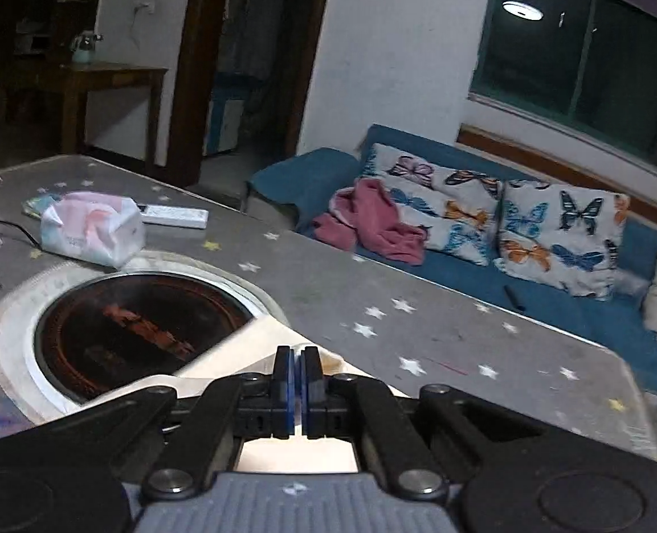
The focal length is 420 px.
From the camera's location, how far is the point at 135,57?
7.599 ft

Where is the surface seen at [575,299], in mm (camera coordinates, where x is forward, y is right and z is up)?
(1506, 1011, -141)

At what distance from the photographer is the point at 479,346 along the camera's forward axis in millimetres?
477

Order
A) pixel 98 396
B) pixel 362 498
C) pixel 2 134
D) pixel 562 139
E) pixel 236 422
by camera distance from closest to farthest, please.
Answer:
pixel 362 498 → pixel 236 422 → pixel 98 396 → pixel 562 139 → pixel 2 134

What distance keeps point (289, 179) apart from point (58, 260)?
0.986 m

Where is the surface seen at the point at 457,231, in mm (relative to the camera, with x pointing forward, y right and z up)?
(1657, 528, 140)

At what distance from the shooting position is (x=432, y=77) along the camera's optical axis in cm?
185.4

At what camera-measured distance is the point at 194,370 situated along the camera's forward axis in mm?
340

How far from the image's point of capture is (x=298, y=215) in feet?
4.391

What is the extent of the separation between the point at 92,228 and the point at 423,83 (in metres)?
1.828

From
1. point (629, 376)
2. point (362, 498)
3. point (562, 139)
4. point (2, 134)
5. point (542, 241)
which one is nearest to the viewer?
point (362, 498)

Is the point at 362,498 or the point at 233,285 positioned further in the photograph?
the point at 233,285

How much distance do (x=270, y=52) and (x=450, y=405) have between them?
4.011 m

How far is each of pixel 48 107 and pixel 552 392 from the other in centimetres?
323.7

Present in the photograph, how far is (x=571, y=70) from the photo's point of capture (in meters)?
2.142

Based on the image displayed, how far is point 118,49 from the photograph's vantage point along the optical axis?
2.326m

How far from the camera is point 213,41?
7.750 ft

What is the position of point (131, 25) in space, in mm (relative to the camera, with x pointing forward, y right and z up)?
(2233, -1279, 1603)

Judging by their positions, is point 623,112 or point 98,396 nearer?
point 98,396

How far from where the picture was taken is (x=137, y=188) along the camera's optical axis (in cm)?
67.7

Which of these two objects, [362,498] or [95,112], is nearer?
[362,498]

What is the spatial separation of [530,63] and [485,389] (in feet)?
8.382

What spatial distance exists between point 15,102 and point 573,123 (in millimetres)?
3929
